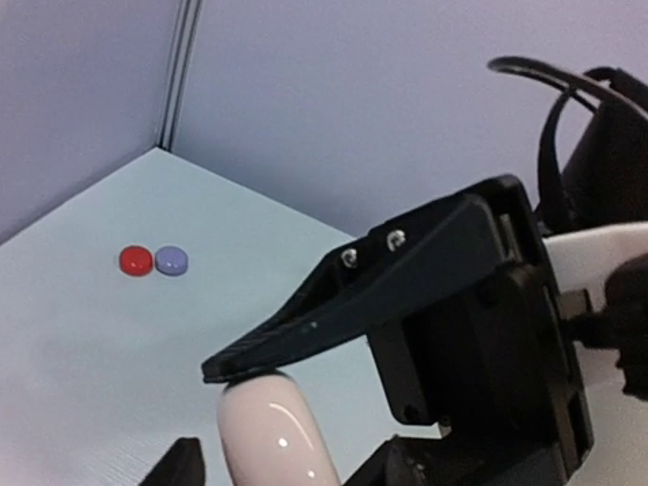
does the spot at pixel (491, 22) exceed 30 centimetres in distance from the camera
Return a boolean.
True
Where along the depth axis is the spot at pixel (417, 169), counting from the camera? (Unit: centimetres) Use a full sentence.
The spot at pixel (417, 169) has a depth from the camera of 83.3 centimetres.
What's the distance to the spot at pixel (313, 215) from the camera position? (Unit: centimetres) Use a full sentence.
Relative to the camera, the spot at pixel (313, 215) sits at a depth of 94.3 centimetres.
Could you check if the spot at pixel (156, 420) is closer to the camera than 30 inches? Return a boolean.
True
